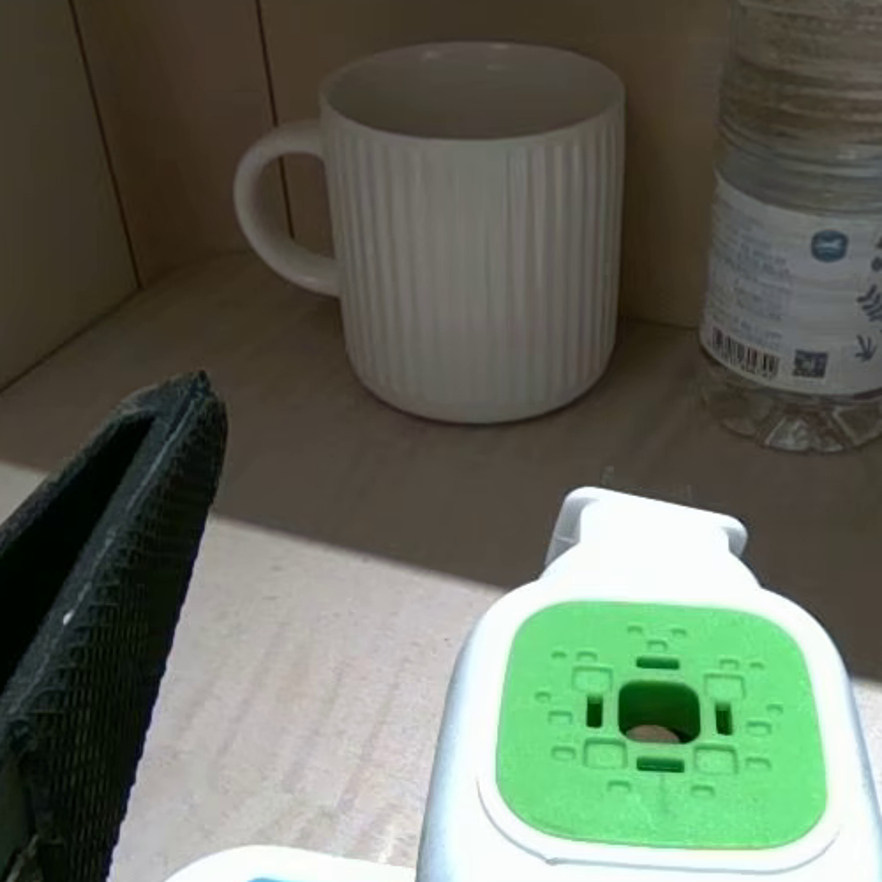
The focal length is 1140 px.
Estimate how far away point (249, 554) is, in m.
0.31
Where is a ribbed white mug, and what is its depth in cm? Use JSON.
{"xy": [515, 261], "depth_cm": 33.0}
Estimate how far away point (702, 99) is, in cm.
36.7
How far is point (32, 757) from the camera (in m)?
0.07
